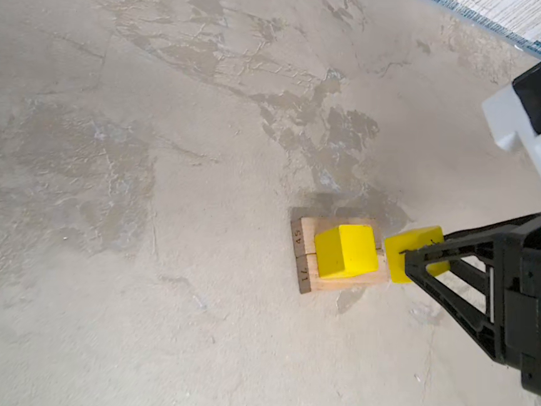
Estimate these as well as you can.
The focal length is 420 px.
[request] does the surface at (516, 137) exceed 14 inches in distance from the camera
A) Yes
B) No
[reply] B
[request] What's the z-distance of the surface at (261, 154) from the camera?
A) 6.7 inches
B) 12.6 inches
[reply] B
[request] Which is closer to the camera if you compare the surface at (100, 57) and the surface at (15, 157)?
A) the surface at (100, 57)
B) the surface at (15, 157)
[reply] B
[request] The surface at (126, 37) and the surface at (490, 81): which of them is farther from the lens?
A) the surface at (490, 81)
B) the surface at (126, 37)
[reply] A
[request] So how far away from us is the surface at (102, 173) in this picture?
A) 14.5 inches
B) 20.5 inches
C) 10.3 inches
D) 7.3 inches
[reply] C
